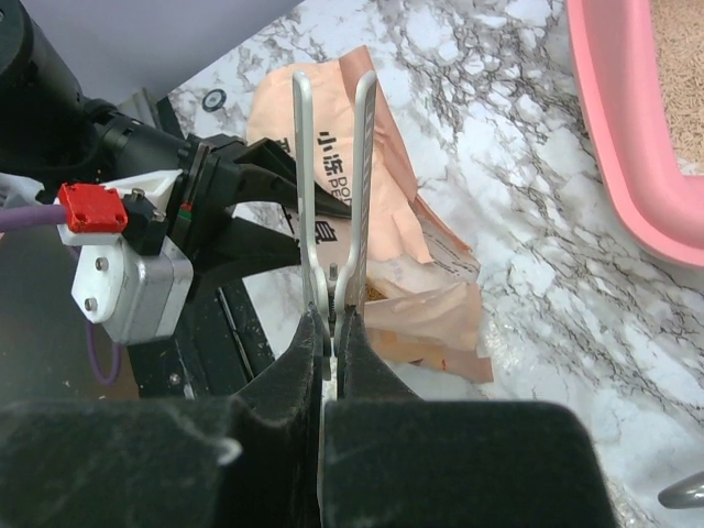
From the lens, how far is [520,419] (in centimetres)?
3.4

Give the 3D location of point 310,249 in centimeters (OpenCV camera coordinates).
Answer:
(-1.5, -0.6, 14.5)

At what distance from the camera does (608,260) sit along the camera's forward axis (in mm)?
380

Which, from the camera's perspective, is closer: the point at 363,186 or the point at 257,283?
the point at 363,186

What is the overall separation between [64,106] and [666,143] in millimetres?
364

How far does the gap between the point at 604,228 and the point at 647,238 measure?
0.095 meters

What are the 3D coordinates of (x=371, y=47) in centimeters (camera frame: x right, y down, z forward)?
(2.2, -28.9, 56.9)

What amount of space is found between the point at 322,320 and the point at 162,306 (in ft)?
0.286

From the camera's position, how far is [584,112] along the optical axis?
355 mm

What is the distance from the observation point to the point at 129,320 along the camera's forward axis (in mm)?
173

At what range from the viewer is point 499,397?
0.367m

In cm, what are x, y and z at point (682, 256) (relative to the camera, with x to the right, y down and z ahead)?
(22.2, -0.6, 28.9)

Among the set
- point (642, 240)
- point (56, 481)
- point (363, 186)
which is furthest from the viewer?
point (642, 240)

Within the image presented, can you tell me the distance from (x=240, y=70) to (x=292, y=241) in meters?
0.440

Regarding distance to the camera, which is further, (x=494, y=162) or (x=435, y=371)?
(x=494, y=162)

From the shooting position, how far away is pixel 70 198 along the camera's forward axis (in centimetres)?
16.1

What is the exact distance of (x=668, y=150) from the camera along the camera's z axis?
0.293 metres

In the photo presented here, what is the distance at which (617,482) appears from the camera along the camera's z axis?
32.0cm

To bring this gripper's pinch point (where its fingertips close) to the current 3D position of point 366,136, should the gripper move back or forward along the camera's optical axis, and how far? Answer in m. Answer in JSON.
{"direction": "back", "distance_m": 0.021}

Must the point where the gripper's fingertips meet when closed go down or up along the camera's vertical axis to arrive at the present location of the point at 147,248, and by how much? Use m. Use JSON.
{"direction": "up", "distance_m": 0.027}

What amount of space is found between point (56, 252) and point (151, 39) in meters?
0.338

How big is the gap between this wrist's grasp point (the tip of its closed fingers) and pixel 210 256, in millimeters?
126

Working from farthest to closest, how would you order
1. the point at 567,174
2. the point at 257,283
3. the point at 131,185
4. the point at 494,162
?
the point at 257,283 → the point at 494,162 → the point at 567,174 → the point at 131,185

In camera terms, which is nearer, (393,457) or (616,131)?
(393,457)

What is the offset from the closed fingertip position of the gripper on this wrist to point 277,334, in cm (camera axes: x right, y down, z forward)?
(-7.5, 5.2, 30.4)

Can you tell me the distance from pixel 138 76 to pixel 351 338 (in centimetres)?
71.4

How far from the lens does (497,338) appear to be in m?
0.385
